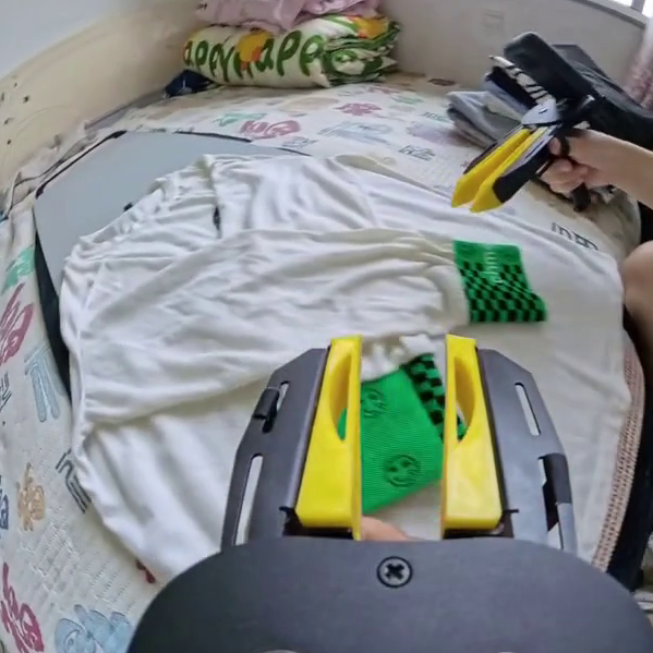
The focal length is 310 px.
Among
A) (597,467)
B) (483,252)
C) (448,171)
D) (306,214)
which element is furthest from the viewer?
(448,171)

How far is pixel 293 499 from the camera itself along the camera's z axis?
0.067 meters

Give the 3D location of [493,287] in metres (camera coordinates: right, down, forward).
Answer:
(0.185, -0.046, 0.307)

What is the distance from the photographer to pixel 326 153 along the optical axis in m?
0.618

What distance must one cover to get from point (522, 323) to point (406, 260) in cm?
16.2

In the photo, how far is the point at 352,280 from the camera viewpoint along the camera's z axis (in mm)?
355

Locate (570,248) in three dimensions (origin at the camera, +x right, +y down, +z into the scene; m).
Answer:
(0.369, -0.128, 0.361)

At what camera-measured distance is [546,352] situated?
268mm

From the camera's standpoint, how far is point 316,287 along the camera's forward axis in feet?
1.169

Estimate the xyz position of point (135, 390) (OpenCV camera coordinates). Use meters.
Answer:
(-0.213, 0.067, 0.308)

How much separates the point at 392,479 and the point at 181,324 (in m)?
0.285

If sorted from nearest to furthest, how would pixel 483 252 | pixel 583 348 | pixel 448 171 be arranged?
pixel 583 348
pixel 483 252
pixel 448 171

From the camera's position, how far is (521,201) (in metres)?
0.470

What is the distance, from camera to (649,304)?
287mm

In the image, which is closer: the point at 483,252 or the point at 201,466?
the point at 201,466

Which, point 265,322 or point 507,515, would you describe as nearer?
point 507,515

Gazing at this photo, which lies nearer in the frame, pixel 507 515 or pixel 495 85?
pixel 507 515

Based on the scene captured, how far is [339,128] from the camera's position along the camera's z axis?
2.412ft

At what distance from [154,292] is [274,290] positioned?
6.84 inches

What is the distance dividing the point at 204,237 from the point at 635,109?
2.940 feet

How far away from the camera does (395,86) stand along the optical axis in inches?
44.38

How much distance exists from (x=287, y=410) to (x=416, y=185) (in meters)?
0.511

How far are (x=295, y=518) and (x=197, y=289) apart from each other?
364 millimetres
